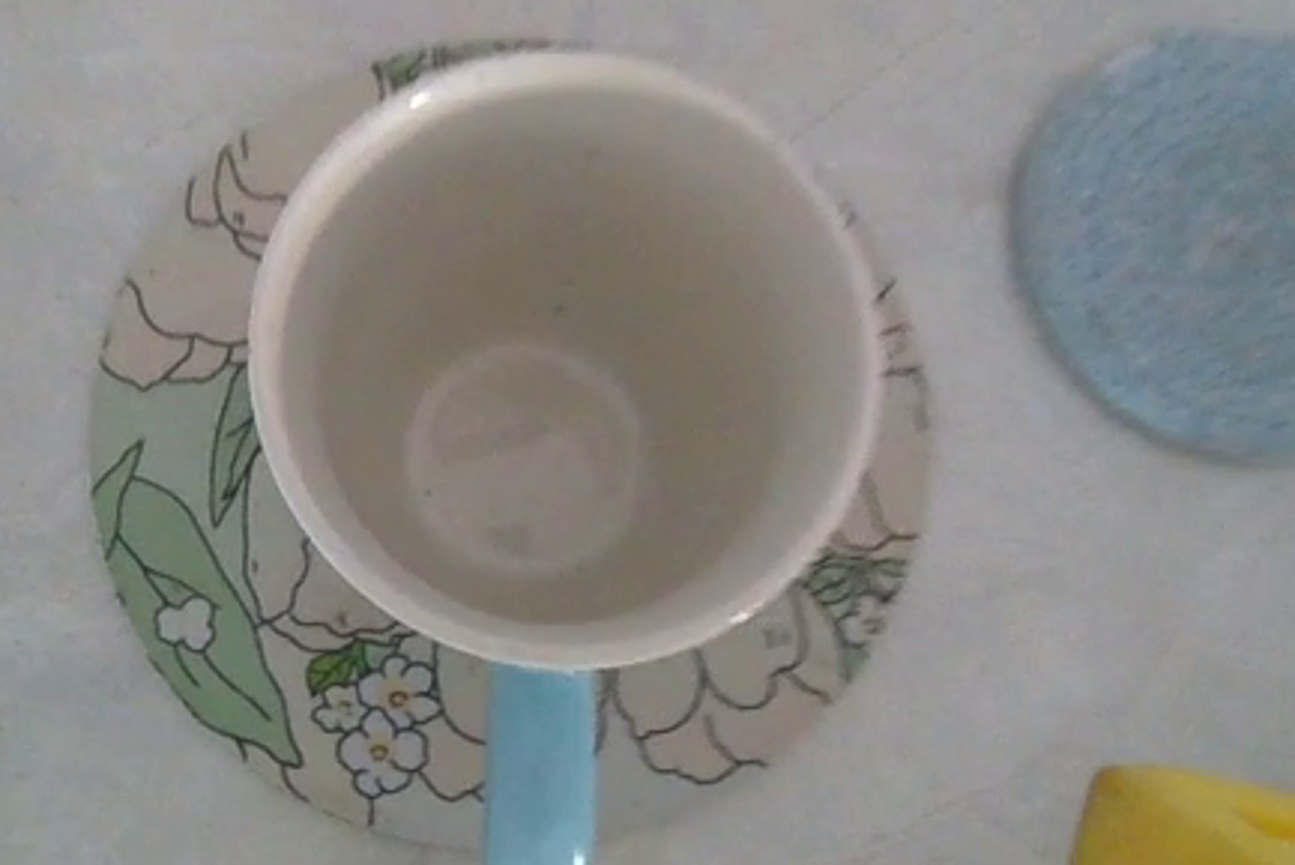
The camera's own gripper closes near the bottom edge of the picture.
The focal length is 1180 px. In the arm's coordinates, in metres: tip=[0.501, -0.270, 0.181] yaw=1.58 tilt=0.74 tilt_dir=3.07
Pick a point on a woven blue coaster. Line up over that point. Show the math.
Woven blue coaster: at (1239, 246)
Going straight down, the gripper lands at: (484, 794)
Gap right in the picture ≈ 0.180 m
Gap up in the picture ≈ 0.113 m
Picture right, in the arm's axes = (cos(yaw), sin(yaw)) = (cos(1.58), sin(1.58)) = (-0.009, 1.000)
Picture up, in the arm's axes = (-sin(yaw), cos(yaw)) = (-1.000, -0.009)
Move = gap right * picture right + gap up * picture up = 0.180 * (-0.009, 1.000) + 0.113 * (-1.000, -0.009) = (-0.115, 0.179) m
Goal = tip + move = (0.501, -0.270) + (-0.115, 0.179) = (0.386, -0.091) m
Distance to move = sqrt((-0.115)^2 + 0.179^2) = 0.213 m
Lined up before the move (within 0.02 m)? 0.213 >= 0.02, so no
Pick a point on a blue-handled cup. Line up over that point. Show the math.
Blue-handled cup: at (563, 360)
Going straight down, the gripper lands at: (484, 794)
Gap right in the picture ≈ 0.022 m
Gap up in the picture ≈ 0.087 m
Picture right, in the arm's axes = (cos(yaw), sin(yaw)) = (cos(1.58), sin(1.58)) = (-0.009, 1.000)
Picture up, in the arm's axes = (-sin(yaw), cos(yaw)) = (-1.000, -0.009)
Move = gap right * picture right + gap up * picture up = 0.022 * (-0.009, 1.000) + 0.087 * (-1.000, -0.009) = (-0.087, 0.021) m
Goal = tip + move = (0.501, -0.270) + (-0.087, 0.021) = (0.414, -0.249) m
Distance to move = sqrt((-0.087)^2 + 0.021^2) = 0.089 m
Lined up before the move (within 0.02 m)? 0.089 >= 0.02, so no
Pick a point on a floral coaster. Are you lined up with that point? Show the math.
Floral coaster: at (180, 537)
Going straight down, the gripper lands at: (484, 794)
Gap right in the picture ≈ -0.060 m
Gap up in the picture ≈ 0.048 m
Picture right, in the arm's axes = (cos(yaw), sin(yaw)) = (cos(1.58), sin(1.58)) = (-0.009, 1.000)
Picture up, in the arm's axes = (-sin(yaw), cos(yaw)) = (-1.000, -0.009)
Move = gap right * picture right + gap up * picture up = -0.060 * (-0.009, 1.000) + 0.048 * (-1.000, -0.009) = (-0.047, -0.060) m
Goal = tip + move = (0.501, -0.270) + (-0.047, -0.060) = (0.454, -0.330) m
Distance to move = sqrt((-0.047)^2 + (-0.060)^2) = 0.076 m
Lined up (within 0.02 m)? 0.076 >= 0.02, so no
